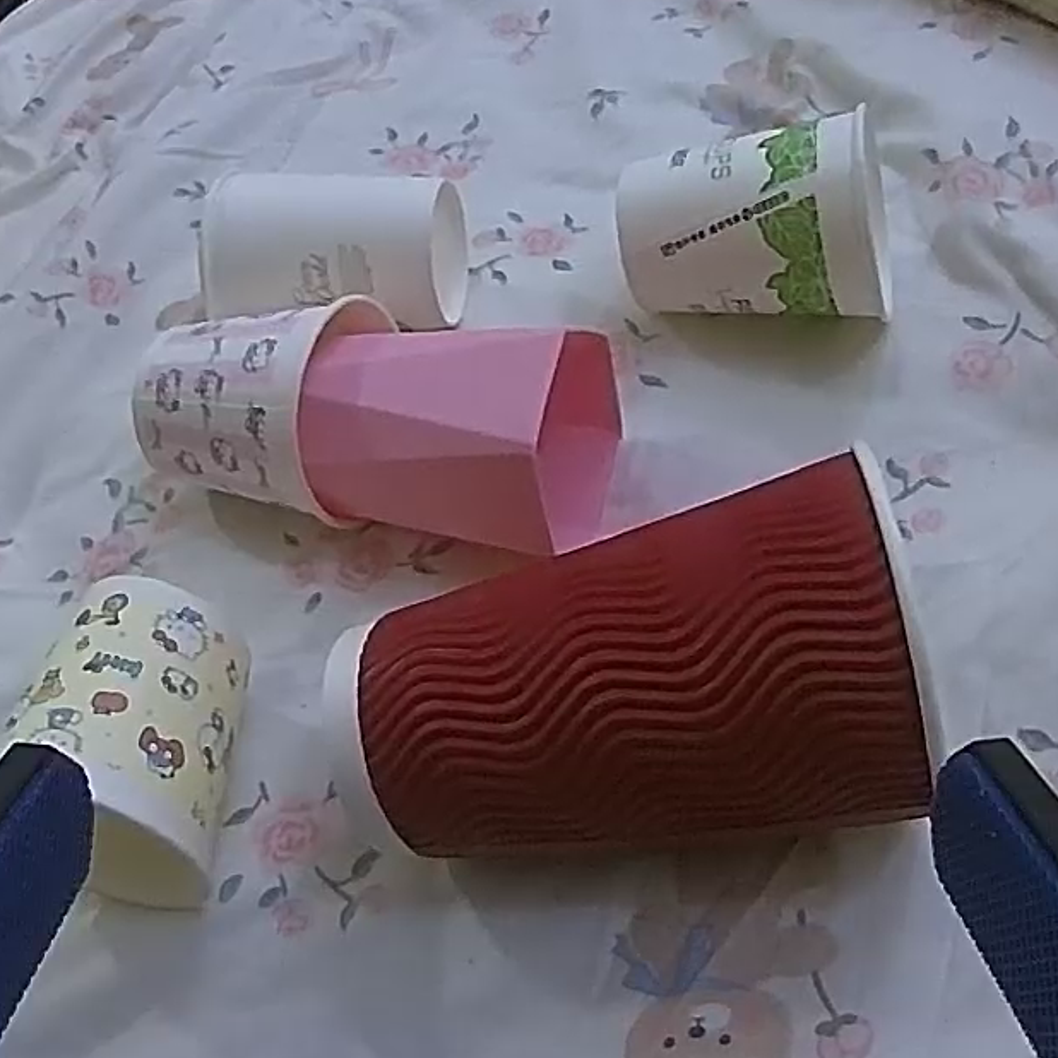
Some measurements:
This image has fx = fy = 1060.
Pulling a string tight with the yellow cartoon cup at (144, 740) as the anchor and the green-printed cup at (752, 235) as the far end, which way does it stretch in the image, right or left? Right.
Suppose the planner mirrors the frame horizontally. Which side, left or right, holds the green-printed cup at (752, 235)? Left.
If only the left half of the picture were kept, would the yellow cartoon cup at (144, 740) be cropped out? No.
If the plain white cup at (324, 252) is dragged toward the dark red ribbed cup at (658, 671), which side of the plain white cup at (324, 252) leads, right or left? Right.
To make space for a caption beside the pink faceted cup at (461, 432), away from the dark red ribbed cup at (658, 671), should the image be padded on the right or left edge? Left.
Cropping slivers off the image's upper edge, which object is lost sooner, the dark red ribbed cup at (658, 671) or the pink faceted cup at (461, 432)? The pink faceted cup.
